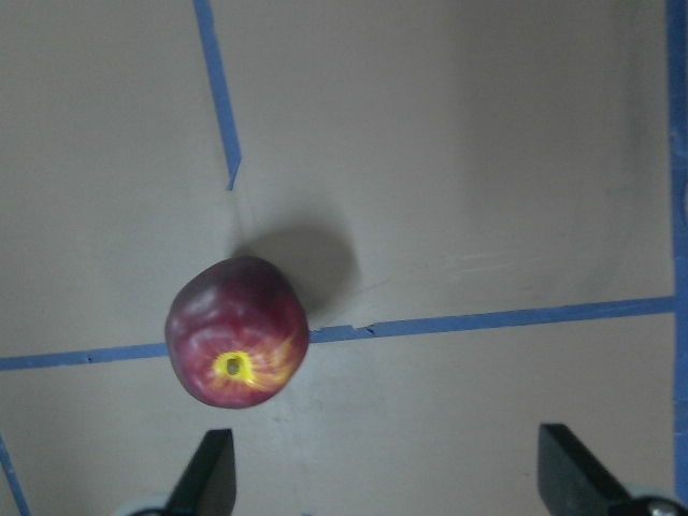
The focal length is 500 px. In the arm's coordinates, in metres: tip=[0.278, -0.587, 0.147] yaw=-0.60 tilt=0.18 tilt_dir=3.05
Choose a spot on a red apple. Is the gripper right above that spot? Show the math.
Red apple: at (234, 327)
Going straight down, the gripper lands at: (404, 304)
Error right in the image ≈ -0.083 m
Error up in the image ≈ 0.005 m, ignoring height (the point only appears below the landing spot because of the viewpoint)
Image right, in the arm's axes = (cos(yaw), sin(yaw)) = (cos(-0.60), sin(-0.60)) = (0.825, -0.565)
Image up, in the arm's axes = (-sin(yaw), cos(yaw)) = (0.565, 0.825)
Move = error right × image right + error up × image up = -0.083 × (0.825, -0.565) + 0.005 × (0.565, 0.825) = (-0.066, 0.051) m
Target = tip + move = (0.278, -0.587) + (-0.066, 0.051) = (0.212, -0.536) m
Length of the move = √((-0.066)² + 0.051²) = 0.083 m
Lined up (within 0.02 m)? 0.083 ≥ 0.02, so no
